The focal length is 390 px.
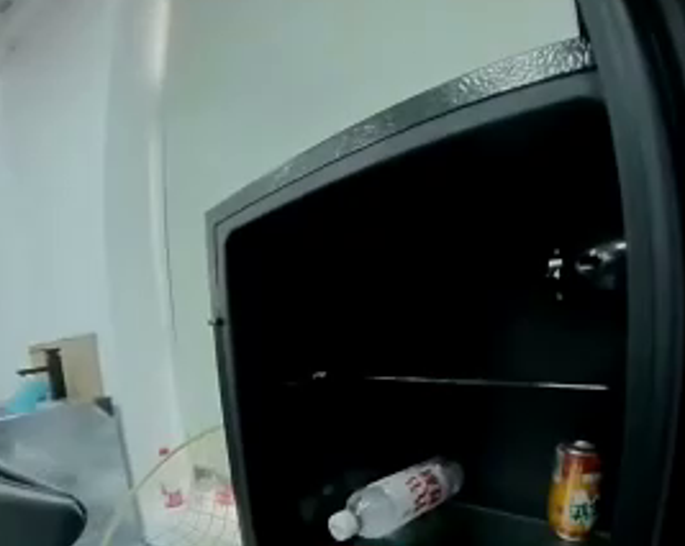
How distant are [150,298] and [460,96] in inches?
50.47

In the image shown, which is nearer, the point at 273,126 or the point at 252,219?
the point at 252,219

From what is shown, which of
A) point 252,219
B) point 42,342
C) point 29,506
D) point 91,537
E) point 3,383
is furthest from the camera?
point 3,383

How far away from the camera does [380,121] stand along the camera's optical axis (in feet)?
0.784

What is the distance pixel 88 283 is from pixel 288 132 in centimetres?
77.4

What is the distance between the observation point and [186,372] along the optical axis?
1.246 m

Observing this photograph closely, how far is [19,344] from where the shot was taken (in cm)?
145.0

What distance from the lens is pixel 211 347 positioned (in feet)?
3.919

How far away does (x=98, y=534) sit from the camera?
2.795 ft

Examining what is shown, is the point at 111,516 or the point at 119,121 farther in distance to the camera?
the point at 119,121

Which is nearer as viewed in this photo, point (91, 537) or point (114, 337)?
point (91, 537)

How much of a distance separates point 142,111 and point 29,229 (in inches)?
27.03

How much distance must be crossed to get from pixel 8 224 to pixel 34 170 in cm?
33.5

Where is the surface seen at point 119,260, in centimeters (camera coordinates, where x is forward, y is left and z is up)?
(118.6, 70.0, 7.1)

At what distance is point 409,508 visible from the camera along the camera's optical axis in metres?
0.385

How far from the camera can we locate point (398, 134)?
23.0cm

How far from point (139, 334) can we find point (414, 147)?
1.216m

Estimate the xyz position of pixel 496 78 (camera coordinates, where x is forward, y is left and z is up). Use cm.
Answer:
(19.2, -7.4, 10.0)

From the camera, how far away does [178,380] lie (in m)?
1.262

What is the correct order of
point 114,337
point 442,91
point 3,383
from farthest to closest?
1. point 3,383
2. point 114,337
3. point 442,91

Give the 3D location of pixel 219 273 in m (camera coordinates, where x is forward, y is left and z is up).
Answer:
(0.362, 0.113, 0.003)

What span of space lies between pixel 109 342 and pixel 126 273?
0.232m

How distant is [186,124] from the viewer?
1.334 meters
